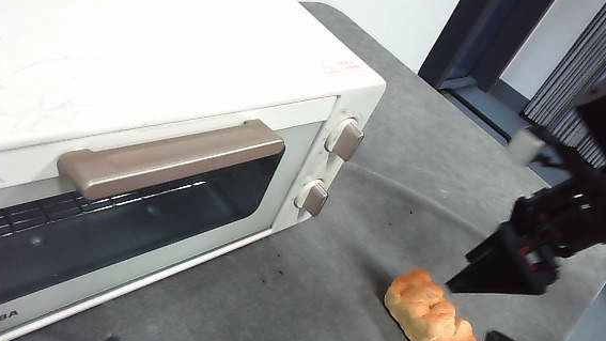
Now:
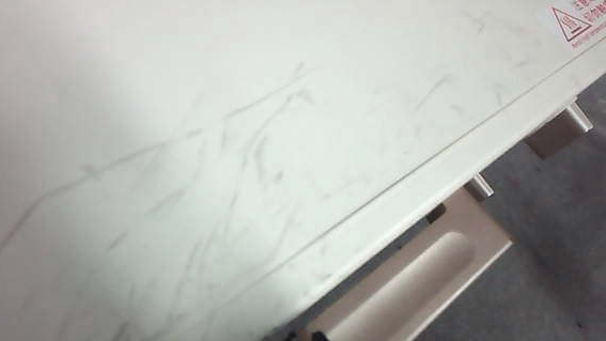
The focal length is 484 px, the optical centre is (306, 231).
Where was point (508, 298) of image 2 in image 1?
[361, 297]
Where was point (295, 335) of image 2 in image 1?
on the gripper
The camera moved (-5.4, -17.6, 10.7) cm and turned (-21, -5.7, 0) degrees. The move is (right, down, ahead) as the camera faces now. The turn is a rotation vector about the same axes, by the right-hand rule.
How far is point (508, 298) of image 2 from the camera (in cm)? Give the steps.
In image 1: (361, 297)
Lens distortion: small
With the camera's turn undone = (361, 297) rotated by (21, 5.7, 0) degrees = (412, 117)
Shift in y = 117 - 298 = -181 px
Pixels from centre = 117 - 231 = -114 px
Depth = (focal length * move down - pixels from centre * move ahead) / shift = (484 * (-17.6) - (-114) * 10.7) / (-181) = (-8518.4 - (-1219.8)) / (-181) = -7298.6 / (-181) = 40.3 cm
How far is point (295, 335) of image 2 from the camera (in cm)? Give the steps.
In image 1: it moves with the camera, so can't triangulate
Depth ~ 11.8 cm
